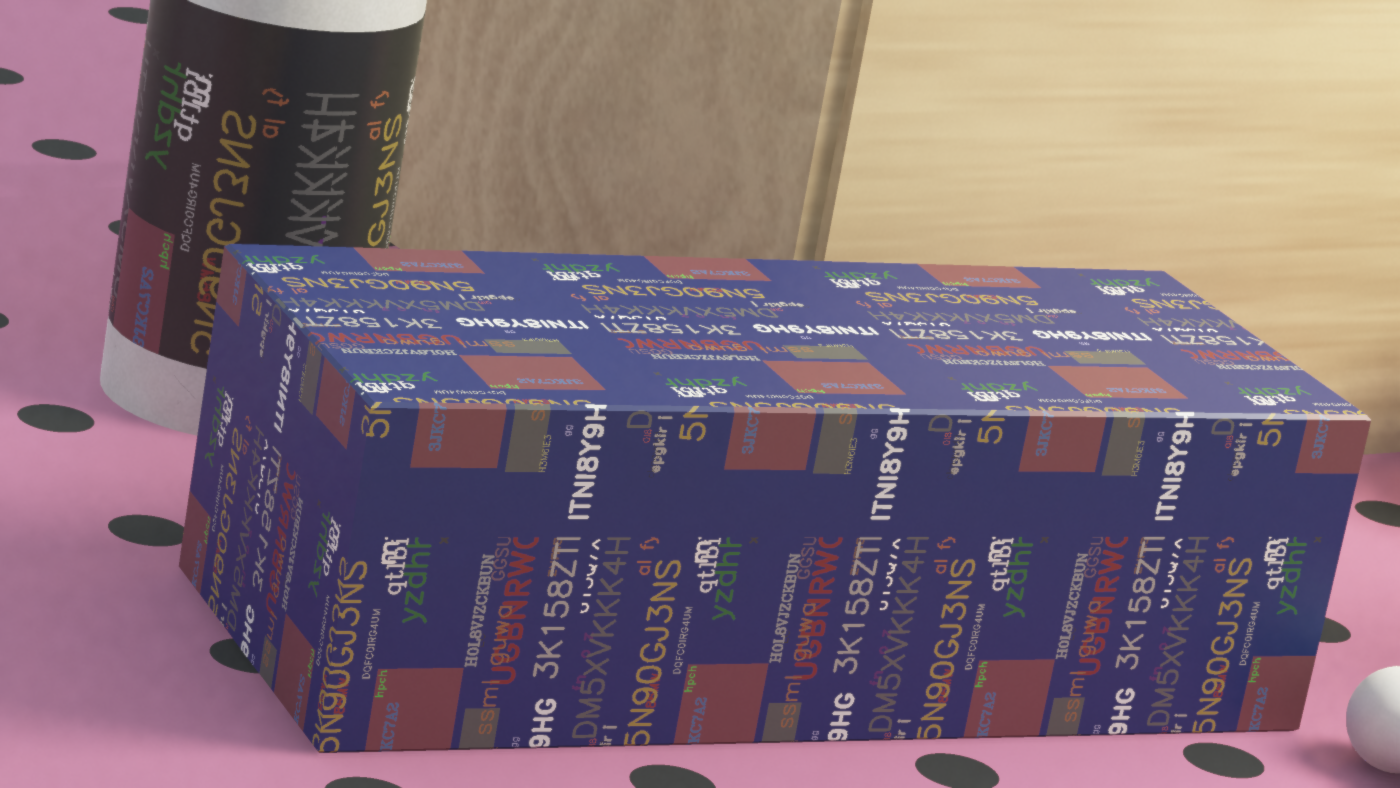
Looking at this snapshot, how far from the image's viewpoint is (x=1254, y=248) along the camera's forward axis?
1019 mm

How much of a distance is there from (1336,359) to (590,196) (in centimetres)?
17.9

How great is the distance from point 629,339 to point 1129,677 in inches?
4.73

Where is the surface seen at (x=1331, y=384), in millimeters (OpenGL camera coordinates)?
(147, 2, -1049)

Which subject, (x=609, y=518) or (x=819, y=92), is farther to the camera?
(x=819, y=92)

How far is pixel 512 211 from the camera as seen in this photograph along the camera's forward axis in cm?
104.3

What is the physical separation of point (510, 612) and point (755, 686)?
0.177 ft

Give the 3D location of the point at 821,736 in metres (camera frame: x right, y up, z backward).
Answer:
(0.023, -0.064, -0.847)

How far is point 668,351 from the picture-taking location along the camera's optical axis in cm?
83.6

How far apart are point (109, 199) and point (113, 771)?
0.323m

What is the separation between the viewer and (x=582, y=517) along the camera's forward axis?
808mm

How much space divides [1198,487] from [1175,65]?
154mm

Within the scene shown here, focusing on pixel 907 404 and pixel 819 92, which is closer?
pixel 907 404

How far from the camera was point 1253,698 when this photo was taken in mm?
885

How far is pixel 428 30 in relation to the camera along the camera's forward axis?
107.0cm

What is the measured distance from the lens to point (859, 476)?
82.9 cm

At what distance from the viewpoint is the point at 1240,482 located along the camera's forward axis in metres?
0.864

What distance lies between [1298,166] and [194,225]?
254mm

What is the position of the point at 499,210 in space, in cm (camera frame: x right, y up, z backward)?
(-4.6, 4.3, -104.8)

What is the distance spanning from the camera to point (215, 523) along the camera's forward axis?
854mm

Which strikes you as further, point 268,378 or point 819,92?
point 819,92
